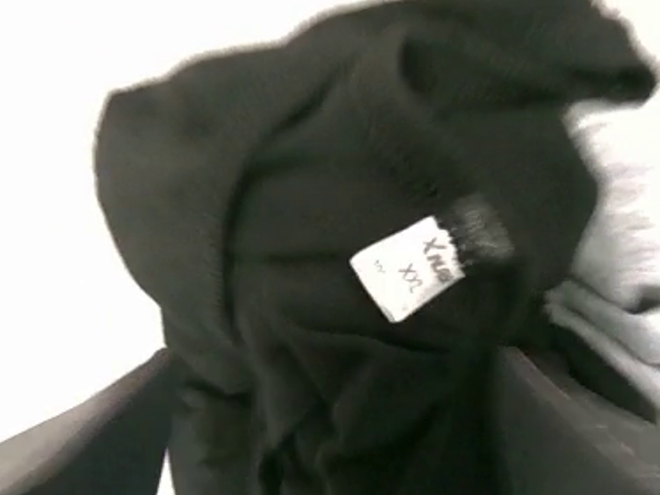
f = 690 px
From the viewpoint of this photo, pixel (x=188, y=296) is 17.7cm away.
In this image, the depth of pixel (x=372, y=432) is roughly 14.0cm.
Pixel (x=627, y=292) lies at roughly 17.0cm from the camera.
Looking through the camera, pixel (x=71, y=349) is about 29.2cm away.
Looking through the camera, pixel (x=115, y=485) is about 10.5cm away.
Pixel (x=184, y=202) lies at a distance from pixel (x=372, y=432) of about 7.5cm.
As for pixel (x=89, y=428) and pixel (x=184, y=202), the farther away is pixel (x=184, y=202).
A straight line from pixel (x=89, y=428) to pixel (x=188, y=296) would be 8.0cm long.
